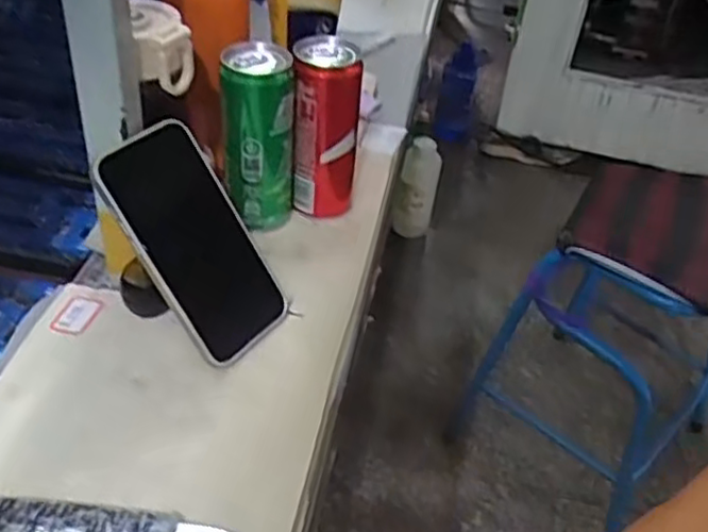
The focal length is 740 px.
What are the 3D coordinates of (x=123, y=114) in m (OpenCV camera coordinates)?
(-0.149, -0.098, 0.480)

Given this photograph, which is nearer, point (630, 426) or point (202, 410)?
point (202, 410)

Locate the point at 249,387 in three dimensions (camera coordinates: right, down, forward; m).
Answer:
(-0.070, 0.082, 0.499)

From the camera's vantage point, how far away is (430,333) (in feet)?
5.60

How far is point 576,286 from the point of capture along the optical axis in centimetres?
145.4

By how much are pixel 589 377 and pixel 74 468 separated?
1.20 metres

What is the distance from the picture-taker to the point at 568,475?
4.292 ft

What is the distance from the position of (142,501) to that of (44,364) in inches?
5.18

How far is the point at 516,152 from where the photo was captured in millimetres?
2058

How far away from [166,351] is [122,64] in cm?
19.4

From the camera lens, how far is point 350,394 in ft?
4.50

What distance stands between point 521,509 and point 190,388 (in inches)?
36.09

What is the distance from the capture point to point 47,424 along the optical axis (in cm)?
46.6

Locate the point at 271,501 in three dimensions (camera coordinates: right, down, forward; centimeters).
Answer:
(-4.8, 13.8, 43.5)

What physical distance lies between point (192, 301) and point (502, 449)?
37.99 inches

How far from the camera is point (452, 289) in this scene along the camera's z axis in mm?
1731

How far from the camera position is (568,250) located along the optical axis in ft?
3.41

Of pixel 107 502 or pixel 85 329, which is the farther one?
pixel 85 329

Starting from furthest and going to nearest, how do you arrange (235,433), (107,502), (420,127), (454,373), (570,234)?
(420,127) → (454,373) → (570,234) → (235,433) → (107,502)

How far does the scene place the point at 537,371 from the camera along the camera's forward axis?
4.901ft

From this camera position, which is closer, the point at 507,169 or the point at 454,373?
the point at 454,373

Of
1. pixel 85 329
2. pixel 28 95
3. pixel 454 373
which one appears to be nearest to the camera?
pixel 85 329

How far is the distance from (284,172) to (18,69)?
20.23 inches
